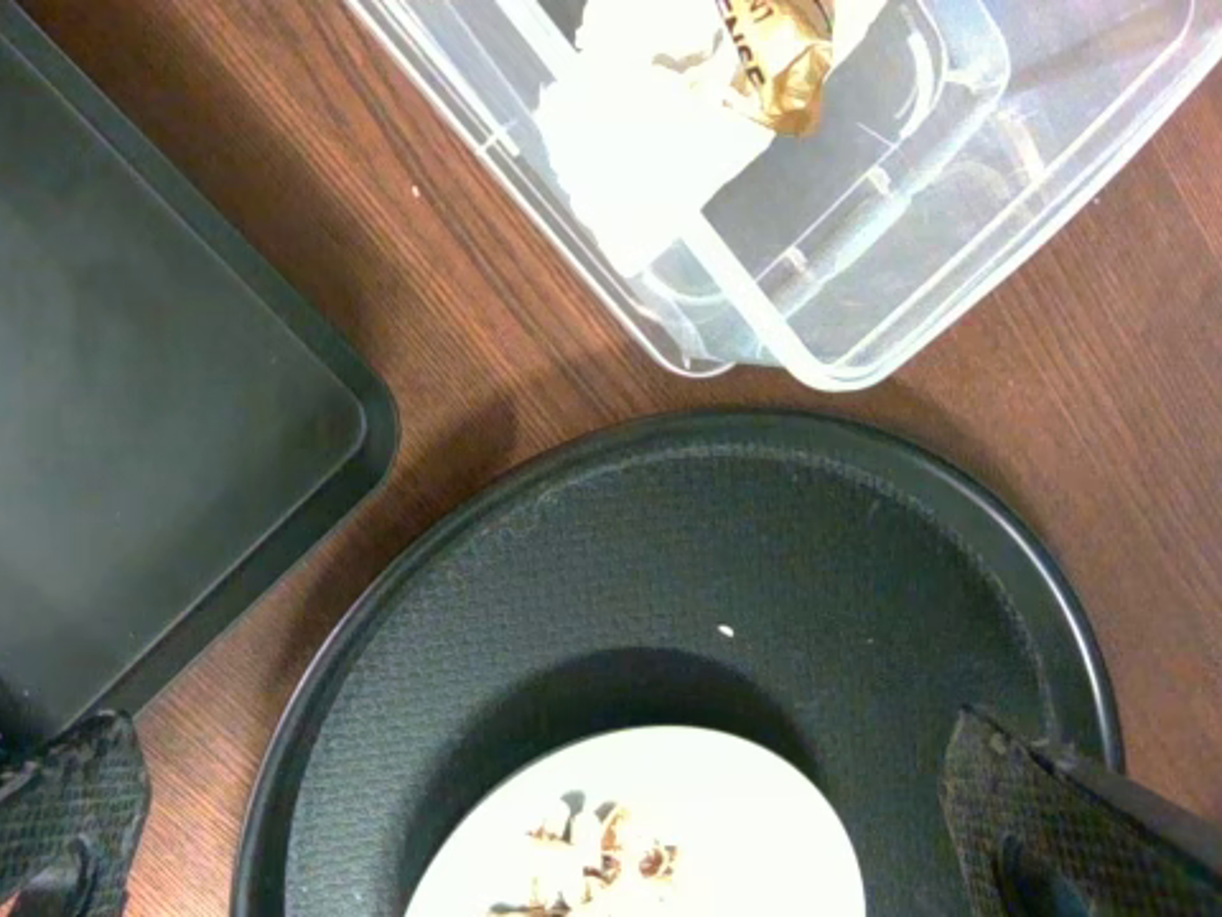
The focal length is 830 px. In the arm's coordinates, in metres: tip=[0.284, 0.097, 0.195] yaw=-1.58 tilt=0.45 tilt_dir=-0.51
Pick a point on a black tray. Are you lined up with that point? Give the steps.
Black tray: pixel (744, 574)
Going straight down, the gripper lands at: (416, 518)
Offset right in the image ≈ 0.126 m
Offset up in the image ≈ -0.024 m
Image right, in the arm's axes = (cos(yaw), sin(yaw)) = (cos(-1.58), sin(-1.58)) = (-0.009, -1.000)
Image up, in the arm's axes = (-sin(yaw), cos(yaw)) = (1.000, -0.009)
Move = offset right × image right + offset up × image up = 0.126 × (-0.009, -1.000) + (-0.024) × (1.000, -0.009) = (-0.025, -0.126) m
Target = tip + move = (0.284, 0.097) + (-0.025, -0.126) = (0.259, -0.029) m
Length of the move = √((-0.025)² + (-0.126)²) = 0.128 m
Lined up (within 0.02 m)? 0.128 ≥ 0.02, so no
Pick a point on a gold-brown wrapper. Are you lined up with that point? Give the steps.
Gold-brown wrapper: pixel (790, 49)
Going straight down, the gripper lands at: (416, 518)
Offset right in the image ≈ 0.114 m
Offset up in the image ≈ 0.156 m
Image right, in the arm's axes = (cos(yaw), sin(yaw)) = (cos(-1.58), sin(-1.58)) = (-0.009, -1.000)
Image up, in the arm's axes = (-sin(yaw), cos(yaw)) = (1.000, -0.009)
Move = offset right × image right + offset up × image up = 0.114 × (-0.009, -1.000) + 0.156 × (1.000, -0.009) = (0.155, -0.115) m
Target = tip + move = (0.284, 0.097) + (0.155, -0.115) = (0.439, -0.018) m
Length of the move = √(0.155² + (-0.115)²) = 0.193 m
Lined up (within 0.02 m)? 0.193 ≥ 0.02, so no
